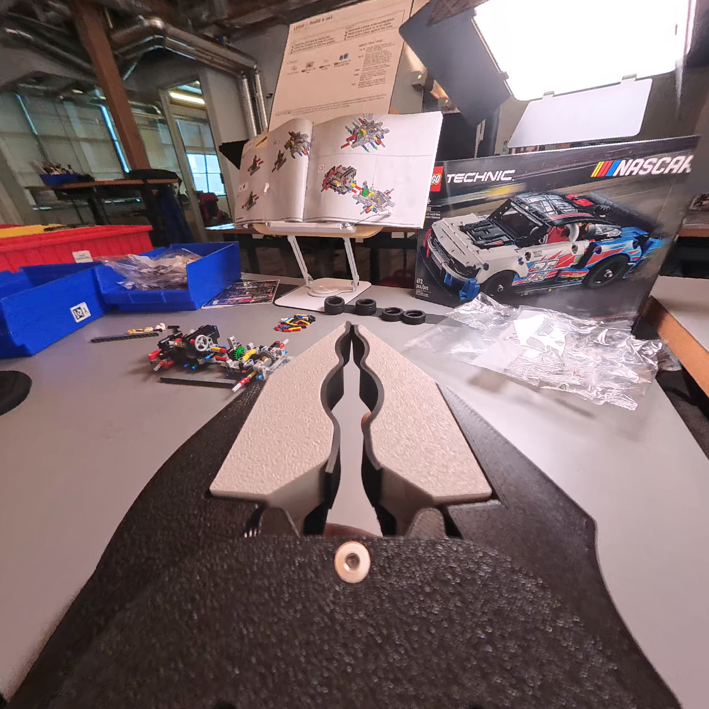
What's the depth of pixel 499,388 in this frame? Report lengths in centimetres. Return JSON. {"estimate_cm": 38.0}
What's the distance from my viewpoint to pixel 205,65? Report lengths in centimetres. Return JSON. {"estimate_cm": 417.1}
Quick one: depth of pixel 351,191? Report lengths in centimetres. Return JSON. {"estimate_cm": 56.6}
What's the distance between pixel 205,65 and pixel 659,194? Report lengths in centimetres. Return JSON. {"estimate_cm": 595.3}
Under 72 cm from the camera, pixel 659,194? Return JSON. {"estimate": true}
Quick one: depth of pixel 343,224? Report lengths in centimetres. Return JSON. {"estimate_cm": 57.8}
